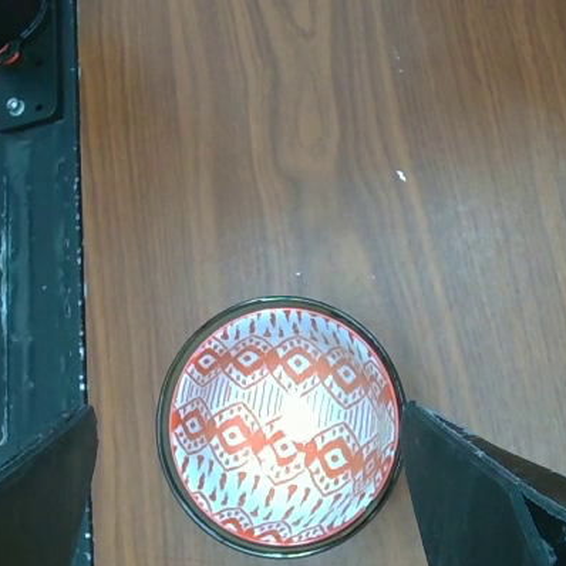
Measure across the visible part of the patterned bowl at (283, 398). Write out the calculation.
Real size ~ 12.7 cm
Opposite edges: (281, 297), (281, 556)
Size in pixels = 556 - 297 = 259 px
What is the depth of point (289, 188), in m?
0.370
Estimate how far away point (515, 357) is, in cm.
31.4
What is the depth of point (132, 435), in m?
0.372
